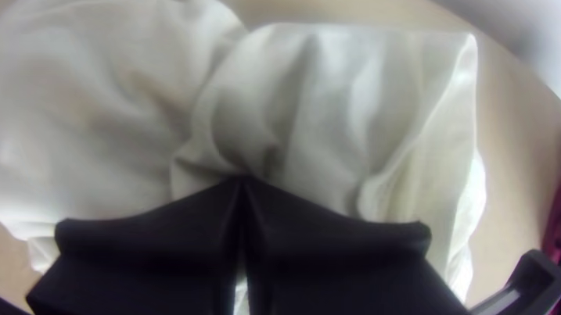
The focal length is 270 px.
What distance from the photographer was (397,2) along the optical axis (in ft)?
0.599

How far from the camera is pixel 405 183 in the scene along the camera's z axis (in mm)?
128

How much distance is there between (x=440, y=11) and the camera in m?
0.191

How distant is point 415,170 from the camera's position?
129 mm

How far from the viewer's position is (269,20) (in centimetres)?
15.6

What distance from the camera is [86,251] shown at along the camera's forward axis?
3.6 centimetres

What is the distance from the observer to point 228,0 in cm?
15.8

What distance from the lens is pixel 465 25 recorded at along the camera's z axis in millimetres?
192

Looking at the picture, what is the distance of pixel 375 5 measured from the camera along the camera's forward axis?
0.177 meters
